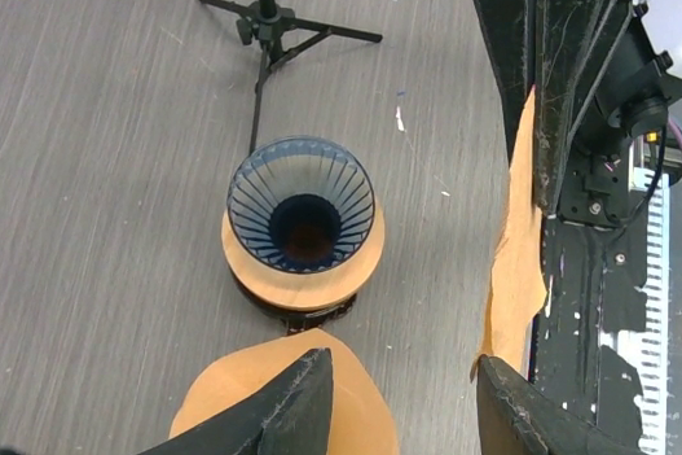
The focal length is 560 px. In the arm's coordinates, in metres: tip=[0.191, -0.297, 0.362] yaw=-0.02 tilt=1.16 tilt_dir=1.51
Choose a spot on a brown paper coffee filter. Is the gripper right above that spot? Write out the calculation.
Brown paper coffee filter: pixel (364, 447)
Spot straight below the gripper: (380, 406)
Gap right in the image ~ -0.008 m
Gap up in the image ~ -0.019 m
Image right, in the arm's axes = (cos(yaw), sin(yaw)) = (cos(-0.02), sin(-0.02)) = (1.000, -0.020)
Image up, in the arm's axes = (-sin(yaw), cos(yaw)) = (0.020, 1.000)
Move = gap right * image right + gap up * image up = -0.008 * (1.000, -0.020) + (-0.019) * (0.020, 1.000) = (-0.008, -0.019) m
Target = tip + move = (0.191, -0.297) + (-0.008, -0.019) = (0.183, -0.316) m
Distance to move = sqrt((-0.008)**2 + (-0.019)**2) = 0.021 m
Lined up (within 0.02 m)? 0.021 >= 0.02, so no
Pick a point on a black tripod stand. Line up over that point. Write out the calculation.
Black tripod stand: pixel (264, 22)
Spot straight below the gripper: (380, 406)
Gap right in the image ~ -0.101 m
Gap up in the image ~ 0.337 m
Image right, in the arm's axes = (cos(yaw), sin(yaw)) = (cos(-0.02), sin(-0.02)) = (1.000, -0.020)
Image up, in the arm's axes = (-sin(yaw), cos(yaw)) = (0.020, 1.000)
Move = gap right * image right + gap up * image up = -0.101 * (1.000, -0.020) + 0.337 * (0.020, 1.000) = (-0.094, 0.339) m
Target = tip + move = (0.191, -0.297) + (-0.094, 0.339) = (0.097, 0.042) m
Distance to move = sqrt((-0.094)**2 + 0.339**2) = 0.352 m
Lined up already (within 0.02 m)? 0.352 >= 0.02, so no
